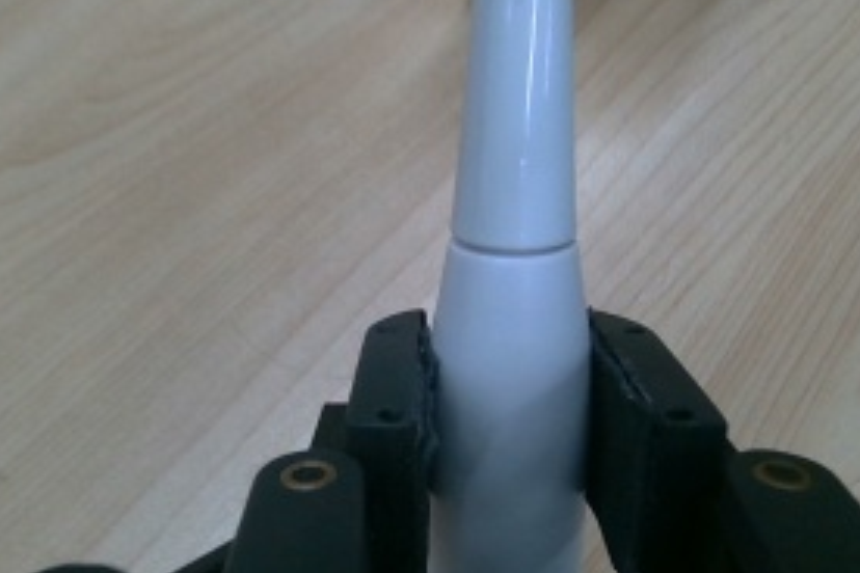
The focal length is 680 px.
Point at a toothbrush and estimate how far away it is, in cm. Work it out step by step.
Position in the image: (509, 319)
Endpoints: (434, 328), (587, 331)
Apparent span = √((587 − 434)² + (331 − 328)²) = 153 px
Actual span ≈ 2.1 cm
Depth = focal length × actual span ÷ apparent span = 680 × 2.1 ÷ 153 = 9.3 cm
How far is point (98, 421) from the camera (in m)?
0.19
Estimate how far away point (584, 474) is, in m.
0.10
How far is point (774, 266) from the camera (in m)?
0.20
